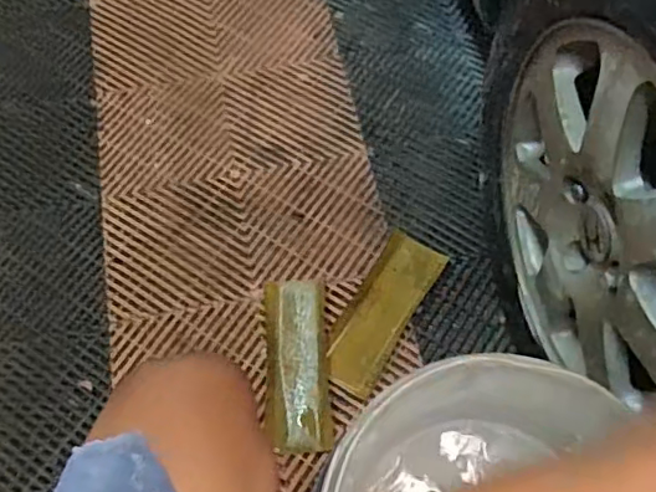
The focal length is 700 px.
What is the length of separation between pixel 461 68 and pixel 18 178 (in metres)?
0.720

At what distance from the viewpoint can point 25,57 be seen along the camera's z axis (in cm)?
115.8

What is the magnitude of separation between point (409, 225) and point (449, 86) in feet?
0.849

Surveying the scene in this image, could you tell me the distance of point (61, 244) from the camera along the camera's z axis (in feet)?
3.343

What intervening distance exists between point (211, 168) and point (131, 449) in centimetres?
61.2

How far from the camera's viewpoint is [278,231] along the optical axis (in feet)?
3.327

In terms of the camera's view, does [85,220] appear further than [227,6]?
No

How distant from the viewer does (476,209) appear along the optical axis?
101.7cm

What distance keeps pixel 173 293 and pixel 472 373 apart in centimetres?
50.3

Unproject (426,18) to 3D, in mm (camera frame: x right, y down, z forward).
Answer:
(169, -390, 1192)

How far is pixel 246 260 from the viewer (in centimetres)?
99.5

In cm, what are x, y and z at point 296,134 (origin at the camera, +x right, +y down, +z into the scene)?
(-5.0, -17.5, 109.9)

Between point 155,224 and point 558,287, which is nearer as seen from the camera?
point 558,287

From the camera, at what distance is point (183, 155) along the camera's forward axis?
1089 mm

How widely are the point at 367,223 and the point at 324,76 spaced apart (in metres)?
0.283

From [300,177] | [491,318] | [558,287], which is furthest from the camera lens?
[300,177]

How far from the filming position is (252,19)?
1210 millimetres

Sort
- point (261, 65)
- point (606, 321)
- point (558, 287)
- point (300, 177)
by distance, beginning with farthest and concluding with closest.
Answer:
point (261, 65) → point (300, 177) → point (558, 287) → point (606, 321)

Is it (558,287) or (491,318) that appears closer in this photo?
(558,287)

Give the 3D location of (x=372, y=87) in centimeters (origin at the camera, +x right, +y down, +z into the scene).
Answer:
(7.2, -25.8, 113.4)

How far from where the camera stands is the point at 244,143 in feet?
3.570

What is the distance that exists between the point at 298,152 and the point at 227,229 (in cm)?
17.0

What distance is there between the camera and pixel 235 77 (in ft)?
3.799
